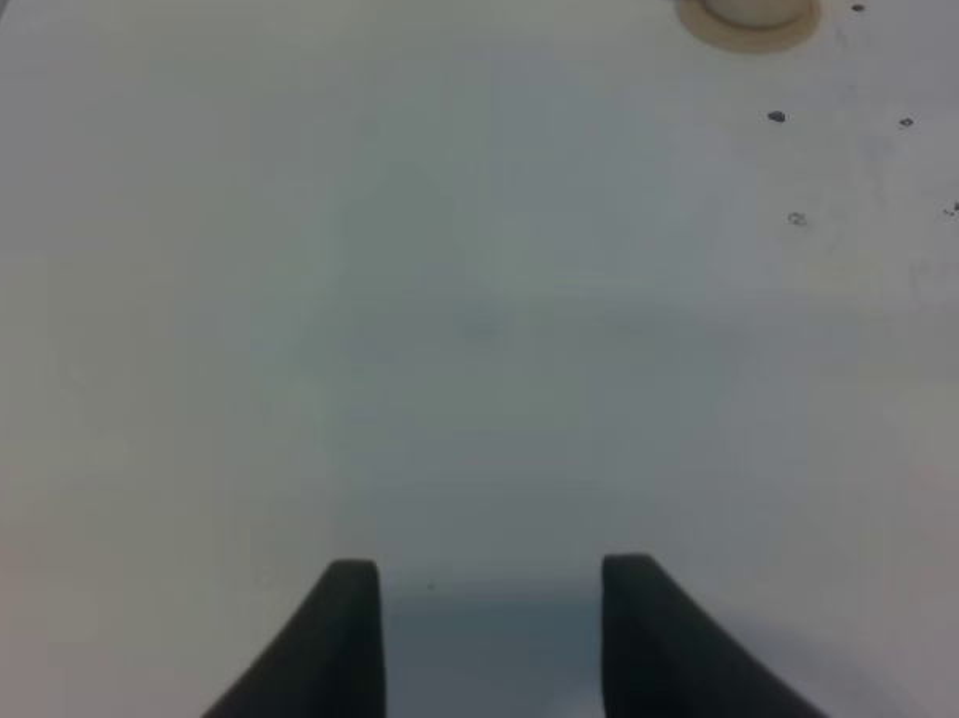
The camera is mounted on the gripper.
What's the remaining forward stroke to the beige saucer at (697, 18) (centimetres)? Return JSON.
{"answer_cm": 42.2}
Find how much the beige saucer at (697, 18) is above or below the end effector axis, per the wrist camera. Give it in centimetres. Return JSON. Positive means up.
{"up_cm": 3.5}
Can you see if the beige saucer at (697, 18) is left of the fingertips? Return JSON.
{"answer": false}
